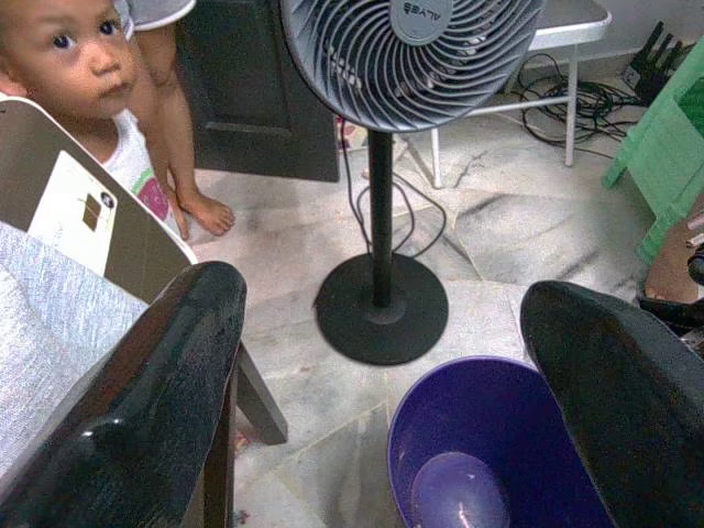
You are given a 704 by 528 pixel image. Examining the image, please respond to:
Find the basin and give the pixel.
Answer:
[484,435]

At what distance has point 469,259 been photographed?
1088 millimetres

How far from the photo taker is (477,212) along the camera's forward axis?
1.179 metres

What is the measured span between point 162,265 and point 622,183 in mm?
1280

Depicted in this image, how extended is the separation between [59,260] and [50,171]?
8.6 centimetres

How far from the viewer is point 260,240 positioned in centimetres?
113.9

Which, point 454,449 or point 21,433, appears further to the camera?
point 454,449

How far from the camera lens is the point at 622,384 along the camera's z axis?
69mm

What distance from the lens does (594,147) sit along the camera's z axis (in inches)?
52.76

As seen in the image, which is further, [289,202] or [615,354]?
[289,202]

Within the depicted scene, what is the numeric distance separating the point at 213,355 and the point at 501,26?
0.475m

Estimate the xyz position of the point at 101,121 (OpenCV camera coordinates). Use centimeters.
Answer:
(-31.2, -17.6, 54.0)

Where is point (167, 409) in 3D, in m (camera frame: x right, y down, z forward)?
(-0.027, 0.020, 0.063)

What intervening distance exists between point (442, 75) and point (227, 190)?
2.974 feet

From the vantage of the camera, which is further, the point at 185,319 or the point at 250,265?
the point at 250,265

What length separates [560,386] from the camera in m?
0.089

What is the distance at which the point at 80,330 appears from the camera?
0.652 ft

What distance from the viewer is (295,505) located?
2.573 feet
